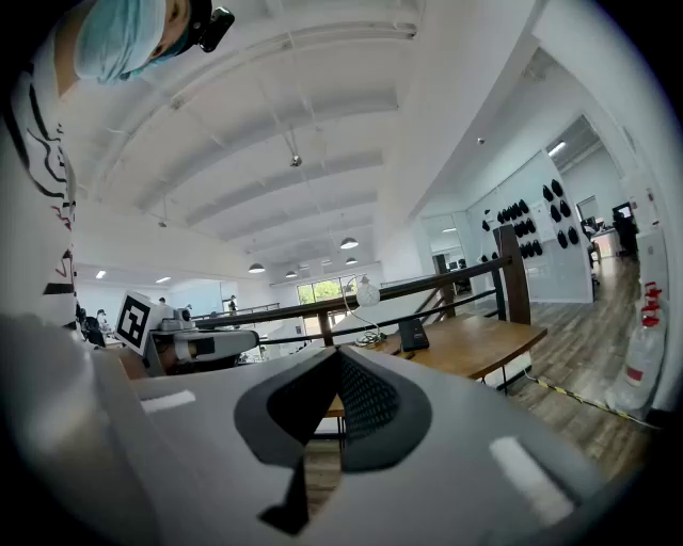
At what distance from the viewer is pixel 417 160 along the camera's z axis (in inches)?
82.71

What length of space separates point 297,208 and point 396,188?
2894 mm

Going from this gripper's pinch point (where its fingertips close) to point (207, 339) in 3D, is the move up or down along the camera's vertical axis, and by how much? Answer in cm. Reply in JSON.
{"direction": "down", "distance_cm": 2.3}

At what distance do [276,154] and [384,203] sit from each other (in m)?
3.177

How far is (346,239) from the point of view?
4855 millimetres

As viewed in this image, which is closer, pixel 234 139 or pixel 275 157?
pixel 234 139

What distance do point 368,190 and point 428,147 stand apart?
2.919 m

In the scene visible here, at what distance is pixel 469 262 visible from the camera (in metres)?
3.491

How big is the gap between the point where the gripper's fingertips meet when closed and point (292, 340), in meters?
1.208

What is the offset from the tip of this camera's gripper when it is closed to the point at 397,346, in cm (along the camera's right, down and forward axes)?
(31.5, 35.5, 66.7)

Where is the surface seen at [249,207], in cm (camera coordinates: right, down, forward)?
(-252.9, -172.6, 405.9)

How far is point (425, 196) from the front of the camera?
237.1cm

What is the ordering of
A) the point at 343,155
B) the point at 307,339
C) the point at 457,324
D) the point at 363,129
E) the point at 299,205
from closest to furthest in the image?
the point at 457,324 → the point at 307,339 → the point at 363,129 → the point at 343,155 → the point at 299,205

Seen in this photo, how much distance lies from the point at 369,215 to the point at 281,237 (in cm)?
345.2

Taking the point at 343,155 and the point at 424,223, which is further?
the point at 424,223

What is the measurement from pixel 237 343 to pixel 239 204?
483.0 centimetres

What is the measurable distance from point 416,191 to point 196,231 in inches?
249.73

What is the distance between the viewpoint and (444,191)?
3.585 m

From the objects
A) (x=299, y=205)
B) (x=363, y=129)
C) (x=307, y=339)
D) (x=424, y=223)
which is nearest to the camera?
(x=307, y=339)

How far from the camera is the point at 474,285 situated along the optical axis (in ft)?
11.061

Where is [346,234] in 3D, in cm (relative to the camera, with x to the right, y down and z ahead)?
(30.4, -143.2, 659.2)

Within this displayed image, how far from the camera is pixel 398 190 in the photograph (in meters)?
3.237

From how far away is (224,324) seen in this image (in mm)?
1144

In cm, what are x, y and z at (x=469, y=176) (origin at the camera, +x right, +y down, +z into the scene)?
(307.2, -217.8, 289.3)

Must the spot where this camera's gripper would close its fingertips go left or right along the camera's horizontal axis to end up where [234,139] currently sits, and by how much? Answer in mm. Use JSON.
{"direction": "left", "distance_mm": 1831}

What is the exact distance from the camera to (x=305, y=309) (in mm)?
1130

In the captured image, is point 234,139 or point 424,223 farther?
point 424,223
